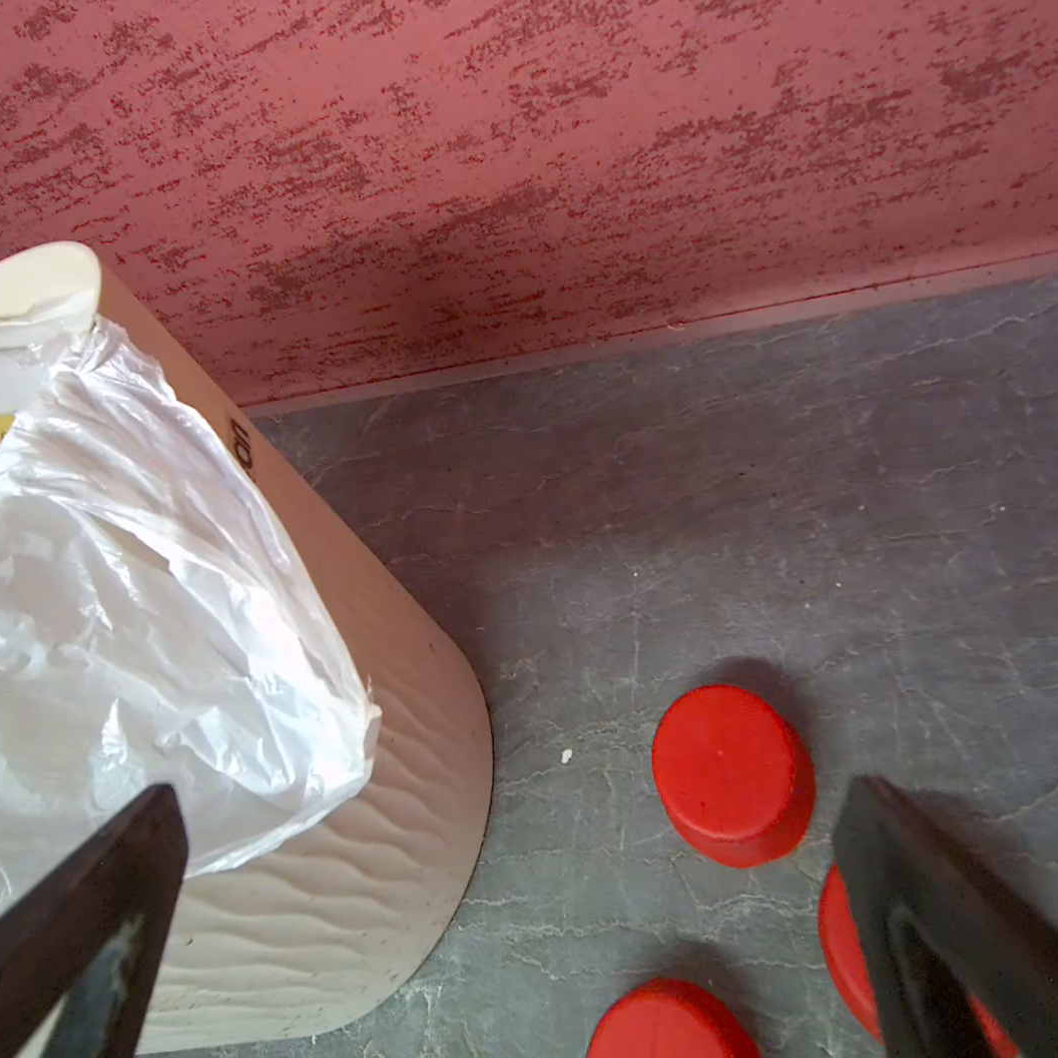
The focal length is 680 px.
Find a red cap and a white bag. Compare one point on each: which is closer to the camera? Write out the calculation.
Red cap: pixel (732, 771), depth ≈ 30.0 cm
White bag: pixel (71, 613), depth ≈ 15.9 cm
Comparison: 15.9 < 30.0
Closer to the camera: white bag
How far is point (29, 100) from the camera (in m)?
0.49
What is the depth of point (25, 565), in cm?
15.6
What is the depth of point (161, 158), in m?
0.51
